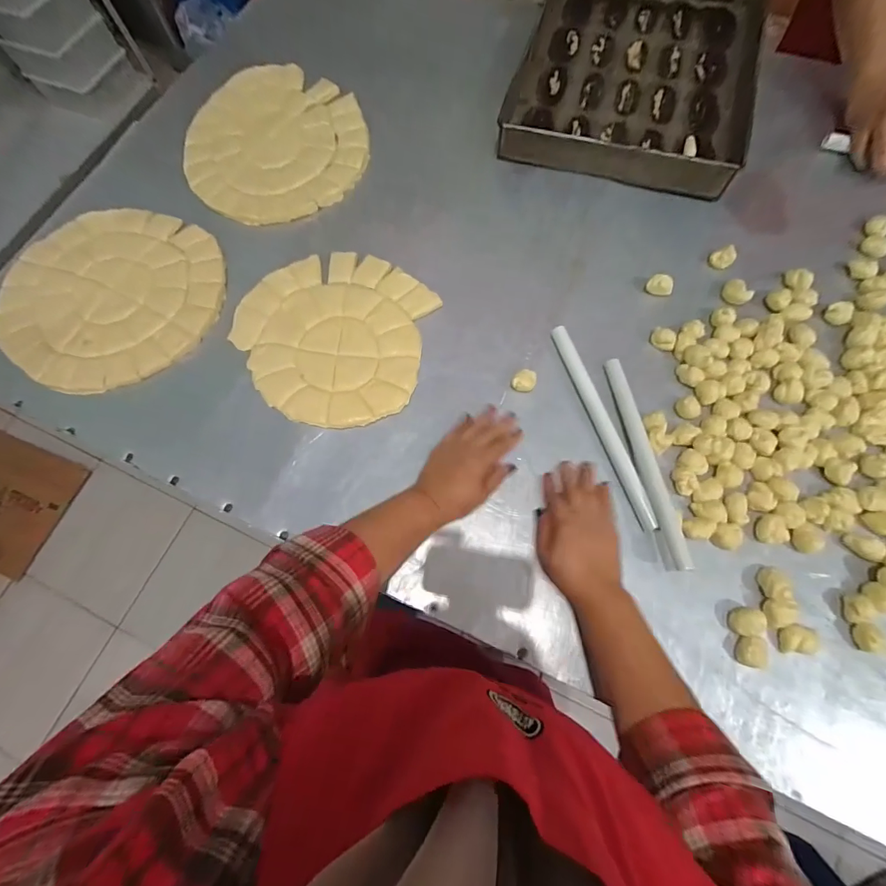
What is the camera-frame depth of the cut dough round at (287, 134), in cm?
71.4
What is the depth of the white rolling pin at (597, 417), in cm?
53.5
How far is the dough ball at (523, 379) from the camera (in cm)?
55.8
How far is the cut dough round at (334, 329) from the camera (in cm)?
59.4
